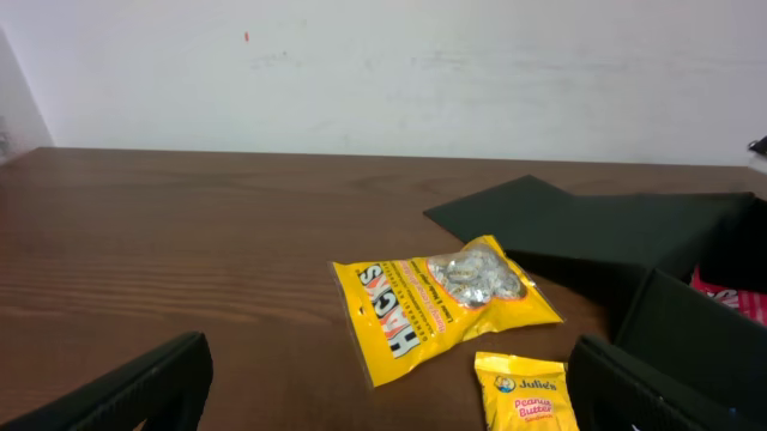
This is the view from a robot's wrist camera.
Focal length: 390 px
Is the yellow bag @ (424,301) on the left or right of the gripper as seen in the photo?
right
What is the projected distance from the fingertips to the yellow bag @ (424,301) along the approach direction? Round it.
approximately 0.17 m
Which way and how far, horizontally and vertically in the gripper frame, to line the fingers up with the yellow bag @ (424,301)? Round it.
right 0.03 m and down 0.12 m
